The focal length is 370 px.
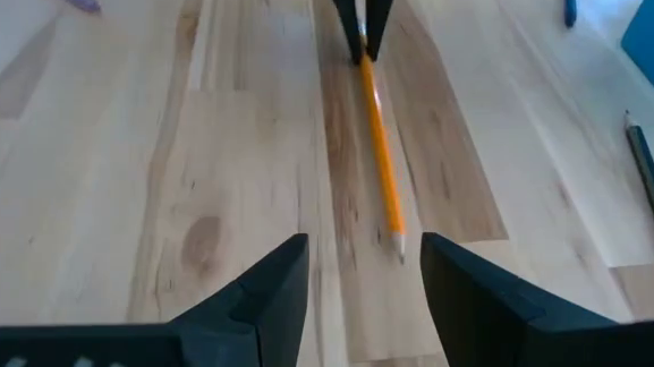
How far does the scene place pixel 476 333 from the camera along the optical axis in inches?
2.86

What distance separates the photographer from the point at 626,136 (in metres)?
0.223

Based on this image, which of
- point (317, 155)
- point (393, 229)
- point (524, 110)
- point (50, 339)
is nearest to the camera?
point (50, 339)

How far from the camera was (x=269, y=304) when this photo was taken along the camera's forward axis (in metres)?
0.064

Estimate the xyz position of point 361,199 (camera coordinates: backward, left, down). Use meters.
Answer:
(-0.194, -0.018, 0.009)

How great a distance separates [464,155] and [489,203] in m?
0.033

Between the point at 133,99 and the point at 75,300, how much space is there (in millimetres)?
126

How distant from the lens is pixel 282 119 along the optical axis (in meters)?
0.224

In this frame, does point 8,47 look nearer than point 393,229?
No

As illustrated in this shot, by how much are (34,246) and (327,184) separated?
0.144 metres

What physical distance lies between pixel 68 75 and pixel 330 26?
18.2 cm

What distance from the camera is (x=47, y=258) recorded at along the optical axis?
17.2 cm

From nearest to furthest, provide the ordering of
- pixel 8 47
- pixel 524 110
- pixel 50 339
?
pixel 50 339 < pixel 524 110 < pixel 8 47

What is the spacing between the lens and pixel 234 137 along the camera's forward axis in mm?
215

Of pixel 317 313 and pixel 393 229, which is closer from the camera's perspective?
pixel 317 313

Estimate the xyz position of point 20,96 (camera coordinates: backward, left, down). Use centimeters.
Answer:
(-23.0, 19.0, -5.4)

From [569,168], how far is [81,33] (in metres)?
0.338

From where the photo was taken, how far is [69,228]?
18.1 centimetres

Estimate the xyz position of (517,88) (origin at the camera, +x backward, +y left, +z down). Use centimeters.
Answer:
(-24.5, -12.9, -6.4)

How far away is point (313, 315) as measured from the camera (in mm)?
160

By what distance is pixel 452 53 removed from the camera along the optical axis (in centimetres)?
26.4

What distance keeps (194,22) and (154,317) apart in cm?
21.7

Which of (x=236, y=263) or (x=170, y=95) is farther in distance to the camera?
(x=170, y=95)
